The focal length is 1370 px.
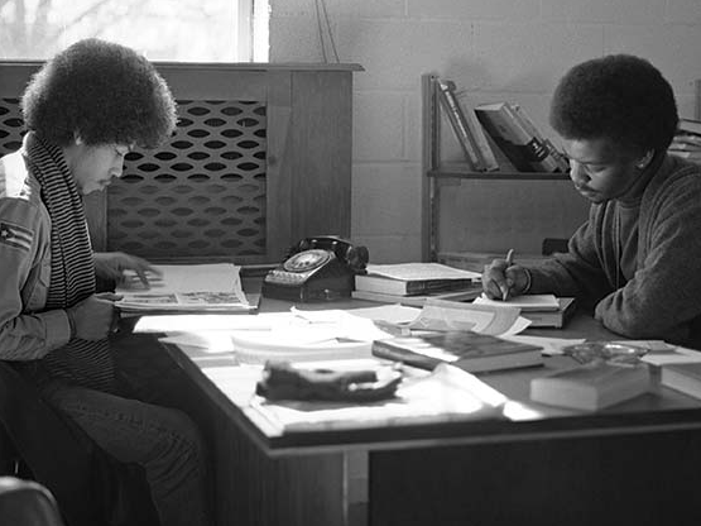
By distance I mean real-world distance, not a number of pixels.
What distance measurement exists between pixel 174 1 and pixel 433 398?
7.40 ft

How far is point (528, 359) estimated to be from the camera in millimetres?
2110

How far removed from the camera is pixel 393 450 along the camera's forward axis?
189cm

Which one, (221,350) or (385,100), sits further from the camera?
(385,100)

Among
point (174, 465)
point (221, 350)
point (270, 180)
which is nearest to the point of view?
point (221, 350)

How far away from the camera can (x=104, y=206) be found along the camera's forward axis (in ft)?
11.4

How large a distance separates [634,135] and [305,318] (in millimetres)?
749

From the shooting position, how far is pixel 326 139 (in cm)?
355

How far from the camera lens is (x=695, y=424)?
181cm

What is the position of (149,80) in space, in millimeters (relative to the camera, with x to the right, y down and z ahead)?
(-411, -374, 2824)

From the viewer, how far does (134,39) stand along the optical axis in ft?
12.5

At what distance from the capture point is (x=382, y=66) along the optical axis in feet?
12.7

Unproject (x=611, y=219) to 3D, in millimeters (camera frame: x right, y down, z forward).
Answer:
(575, -96, 3010)

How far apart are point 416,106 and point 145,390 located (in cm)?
133

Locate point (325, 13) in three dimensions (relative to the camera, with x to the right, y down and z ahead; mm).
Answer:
(-70, -692, 3814)

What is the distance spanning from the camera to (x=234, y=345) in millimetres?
2256

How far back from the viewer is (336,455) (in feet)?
6.45

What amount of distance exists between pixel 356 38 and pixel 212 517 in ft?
5.06

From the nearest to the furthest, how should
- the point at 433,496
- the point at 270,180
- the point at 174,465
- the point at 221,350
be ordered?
the point at 433,496, the point at 221,350, the point at 174,465, the point at 270,180

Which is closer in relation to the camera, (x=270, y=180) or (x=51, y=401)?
(x=51, y=401)

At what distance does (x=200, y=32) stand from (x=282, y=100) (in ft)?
1.55

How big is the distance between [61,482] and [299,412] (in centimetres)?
89

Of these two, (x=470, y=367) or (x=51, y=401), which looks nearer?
(x=470, y=367)
